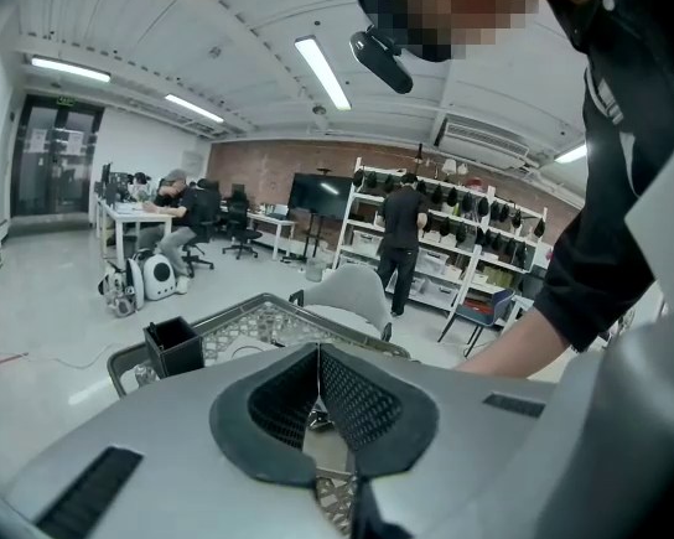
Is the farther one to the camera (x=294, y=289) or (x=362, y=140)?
(x=362, y=140)

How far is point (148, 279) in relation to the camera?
3.909ft

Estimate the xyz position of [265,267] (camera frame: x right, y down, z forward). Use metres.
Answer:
(-1.196, -0.031, 3.005)

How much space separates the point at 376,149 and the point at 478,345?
3555 millimetres

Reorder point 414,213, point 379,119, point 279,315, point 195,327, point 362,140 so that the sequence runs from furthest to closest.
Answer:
1. point 362,140
2. point 379,119
3. point 414,213
4. point 279,315
5. point 195,327

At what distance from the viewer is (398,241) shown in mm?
2045

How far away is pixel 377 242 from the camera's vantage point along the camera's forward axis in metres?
2.784

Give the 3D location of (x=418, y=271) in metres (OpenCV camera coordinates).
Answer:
(1.272, 0.051, 2.862)

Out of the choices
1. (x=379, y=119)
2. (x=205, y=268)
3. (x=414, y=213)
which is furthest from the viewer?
(x=379, y=119)

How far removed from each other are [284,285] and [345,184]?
2009 mm

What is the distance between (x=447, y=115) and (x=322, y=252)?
3.082 meters

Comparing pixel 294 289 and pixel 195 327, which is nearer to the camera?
pixel 195 327

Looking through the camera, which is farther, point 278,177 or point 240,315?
point 278,177

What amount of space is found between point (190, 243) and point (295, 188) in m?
2.159

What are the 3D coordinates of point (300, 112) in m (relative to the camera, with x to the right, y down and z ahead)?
(-0.633, -3.009, 2.821)

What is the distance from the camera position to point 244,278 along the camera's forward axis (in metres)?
2.404

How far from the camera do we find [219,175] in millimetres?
4115

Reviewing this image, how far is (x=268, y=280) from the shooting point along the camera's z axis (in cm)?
253.7

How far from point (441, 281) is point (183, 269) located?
11.380ft

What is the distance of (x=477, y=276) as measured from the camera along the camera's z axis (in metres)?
2.561

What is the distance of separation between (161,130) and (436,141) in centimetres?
614.7

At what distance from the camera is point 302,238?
372.4 cm

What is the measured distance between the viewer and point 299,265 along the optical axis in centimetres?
349.5
